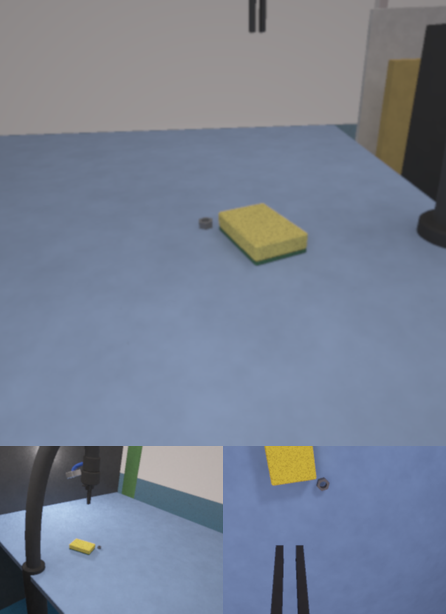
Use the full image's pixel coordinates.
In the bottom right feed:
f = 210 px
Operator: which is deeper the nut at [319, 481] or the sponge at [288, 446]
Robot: nut
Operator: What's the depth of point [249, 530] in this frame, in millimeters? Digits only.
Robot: 377
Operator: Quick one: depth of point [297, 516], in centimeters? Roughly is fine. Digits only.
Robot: 38
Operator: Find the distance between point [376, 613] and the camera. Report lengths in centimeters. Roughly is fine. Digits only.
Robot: 60
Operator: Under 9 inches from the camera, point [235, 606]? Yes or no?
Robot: No
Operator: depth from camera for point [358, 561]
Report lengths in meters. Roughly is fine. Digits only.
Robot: 0.47
